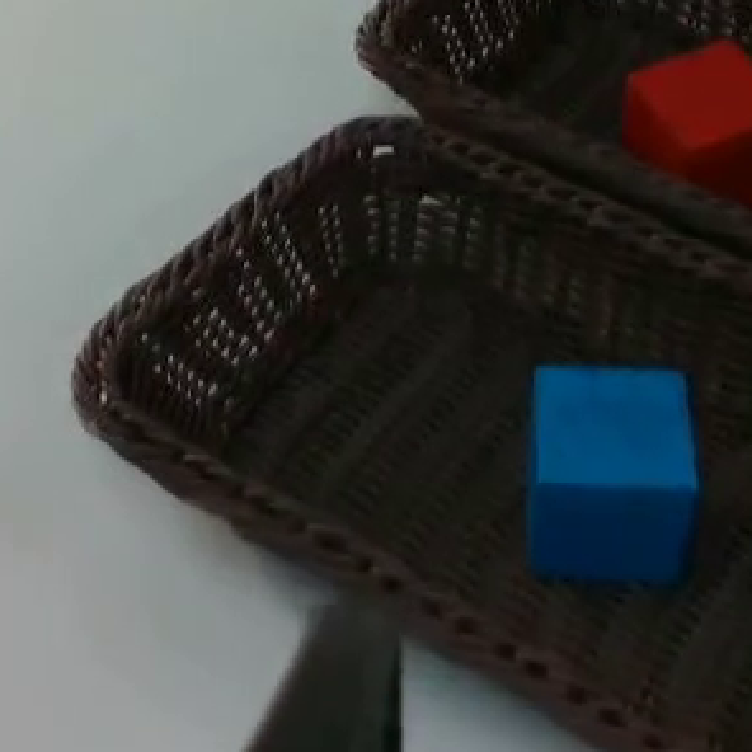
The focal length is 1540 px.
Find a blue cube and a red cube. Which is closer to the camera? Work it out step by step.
Blue cube: pixel (613, 494), depth ≈ 47.3 cm
Red cube: pixel (710, 118), depth ≈ 59.6 cm
Comparison: 47.3 < 59.6
Closer: blue cube
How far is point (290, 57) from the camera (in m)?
0.74
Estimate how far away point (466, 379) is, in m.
0.57
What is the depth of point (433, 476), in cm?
53.6
